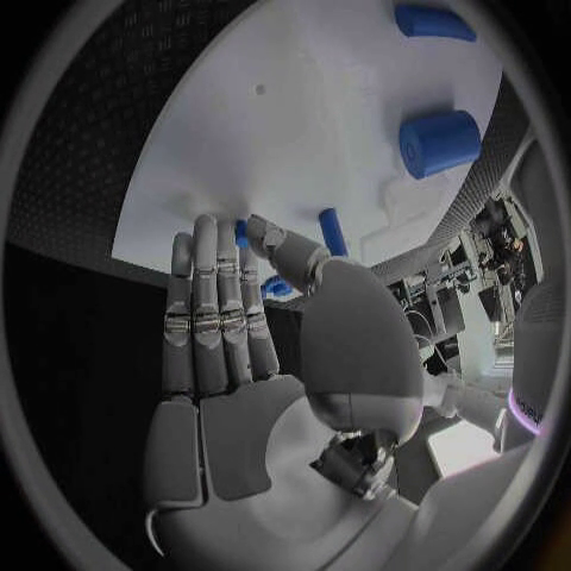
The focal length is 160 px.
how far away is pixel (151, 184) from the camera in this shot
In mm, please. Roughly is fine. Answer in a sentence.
Relative to the camera, pixel (151, 184) sits at a depth of 78 mm.
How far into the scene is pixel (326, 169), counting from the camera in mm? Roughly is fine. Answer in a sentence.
Pixel (326, 169) sits 104 mm from the camera.
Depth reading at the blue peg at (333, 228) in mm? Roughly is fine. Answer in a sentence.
The picture puts the blue peg at (333, 228) at a depth of 125 mm.
